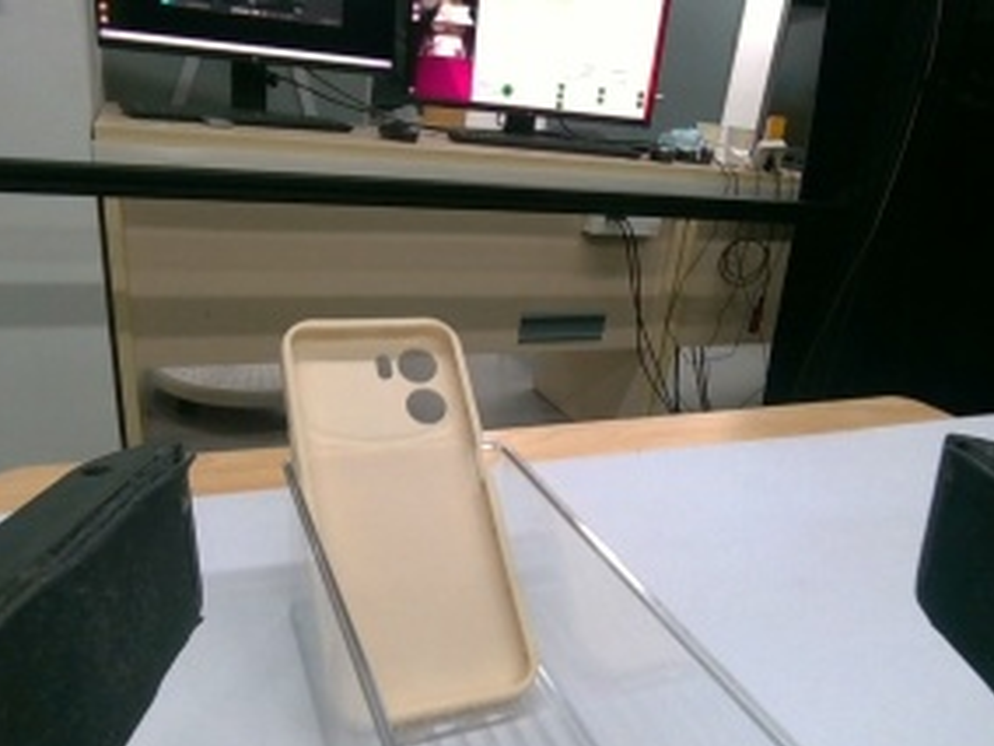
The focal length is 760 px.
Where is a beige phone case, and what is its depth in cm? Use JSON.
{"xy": [386, 429], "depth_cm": 32.6}
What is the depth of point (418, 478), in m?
0.320
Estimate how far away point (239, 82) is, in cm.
170.7
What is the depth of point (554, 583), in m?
0.373
